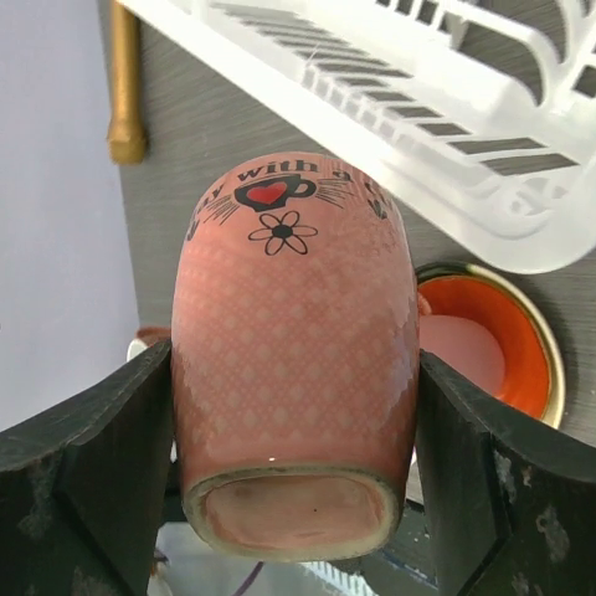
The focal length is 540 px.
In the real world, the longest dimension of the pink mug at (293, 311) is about 3.9 inches.
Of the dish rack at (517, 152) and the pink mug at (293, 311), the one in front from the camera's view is the pink mug.
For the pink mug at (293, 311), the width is 2.1 inches.
